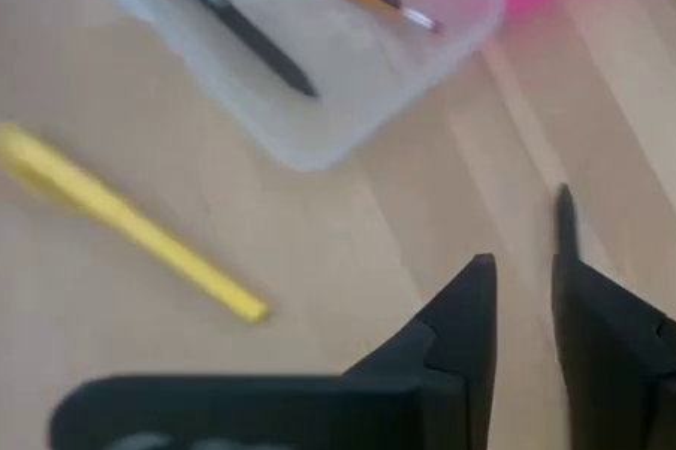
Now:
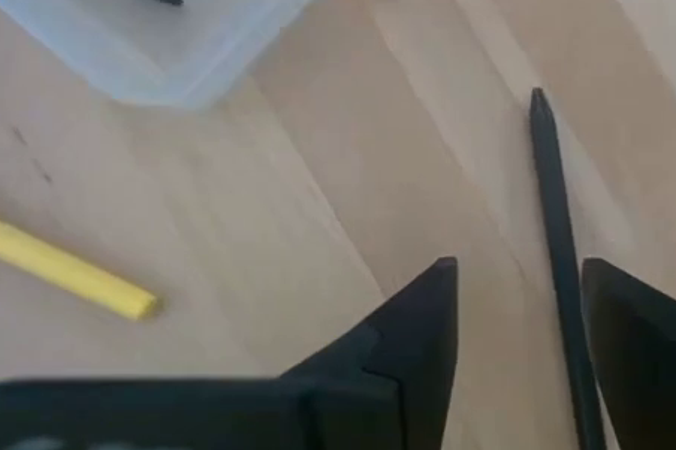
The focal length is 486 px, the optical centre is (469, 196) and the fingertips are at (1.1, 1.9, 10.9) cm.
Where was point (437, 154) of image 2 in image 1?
[484, 223]
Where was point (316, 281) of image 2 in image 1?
[382, 306]
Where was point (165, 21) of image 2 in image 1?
[306, 107]
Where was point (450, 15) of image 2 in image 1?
[504, 121]
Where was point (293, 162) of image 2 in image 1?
[377, 216]
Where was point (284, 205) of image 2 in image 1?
[367, 247]
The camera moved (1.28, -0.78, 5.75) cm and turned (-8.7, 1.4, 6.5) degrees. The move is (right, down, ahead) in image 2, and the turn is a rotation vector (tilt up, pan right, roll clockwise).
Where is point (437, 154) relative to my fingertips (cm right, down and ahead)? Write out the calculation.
Match in image 1: (484, 223)
Lens distortion: small
Corrected for the turn = (484, 223) rotated by (8.7, -1.4, -6.5) degrees = (471, 148)
Disparity in x = 471 - 437 = 34 px
Pixels from centre = 471 - 469 = 2 px
Depth = (focal length * move right - pixels from centre * move ahead) / disparity = (486 * 1.28 - 2 * 5.75) / 34 = (622.08 - 11.5) / 34 = 610.58 / 34 = 18.0 cm
Right of the camera = (x - centre x) * depth / focal length = (437 - 469) * 18.0 / 486 = -1.2 cm
Down from the camera = (y - centre y) * depth / focal length = (154 - 196) * 18.0 / 486 = -1.6 cm
From the fingertips = (right, down, depth) - fingertips = (-1.2, -1.6, 18.0) - (1.1, 1.9, 10.9) = (-2.3, -3.5, 7.1) cm
Between the fingers? no
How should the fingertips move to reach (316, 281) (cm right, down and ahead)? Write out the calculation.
Match in image 1: (382, 306)
Lens distortion: small
Corrected for the turn = (382, 306) rotated by (8.7, -1.4, -6.5) degrees = (381, 240)
Disparity in x = 381 - 316 = 65 px
Pixels from centre = 381 - 469 = -88 px
Depth = (focal length * move right - pixels from centre * move ahead) / disparity = (486 * 1.28 - (-88) * 5.75) / 65 = (622.08 - (-506)) / 65 = 1128.08 / 65 = 17.4 cm
Right of the camera = (x - centre x) * depth / focal length = (316 - 469) * 17.4 / 486 = -5.5 cm
Down from the camera = (y - centre y) * depth / focal length = (281 - 196) * 17.4 / 486 = 3.0 cm
From the fingertips = (right, down, depth) - fingertips = (-5.5, 3.0, 17.4) - (1.1, 1.9, 10.9) = (-6.6, 1.1, 6.5) cm
Between the fingers? no
